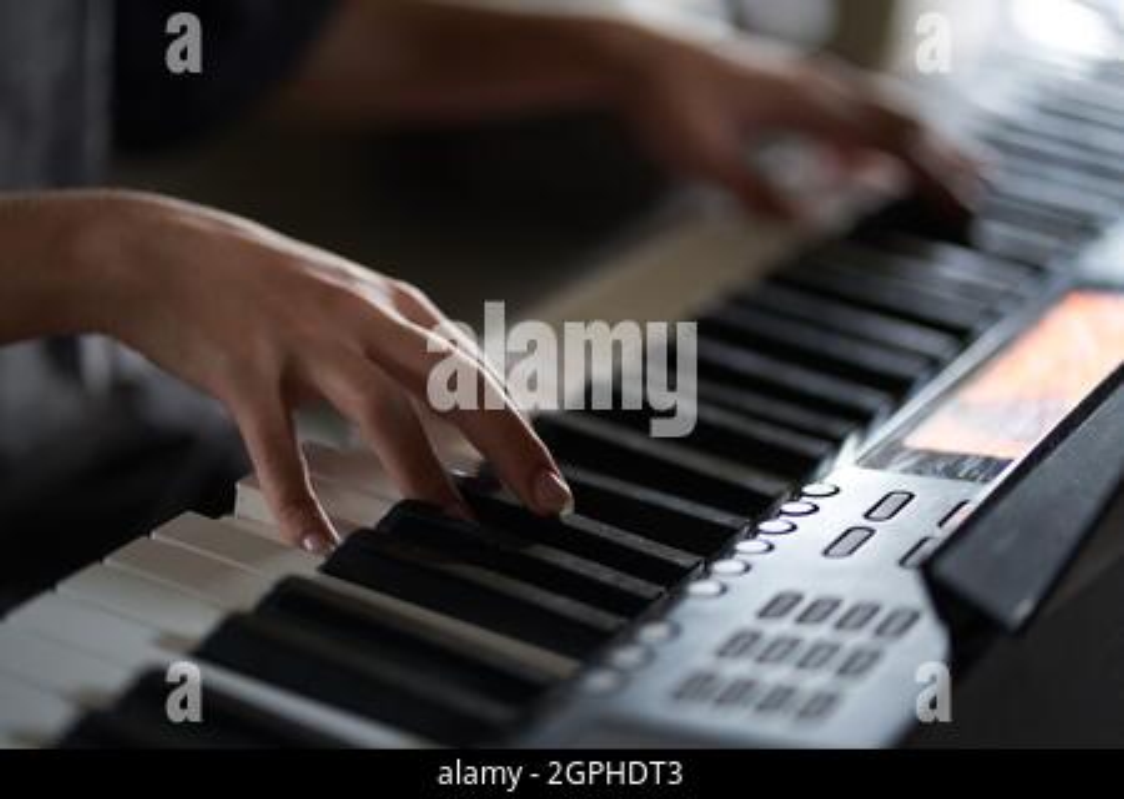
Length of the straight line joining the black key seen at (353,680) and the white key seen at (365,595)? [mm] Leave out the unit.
42
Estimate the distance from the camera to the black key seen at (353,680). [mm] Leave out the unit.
763
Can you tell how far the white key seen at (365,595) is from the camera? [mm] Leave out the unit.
800
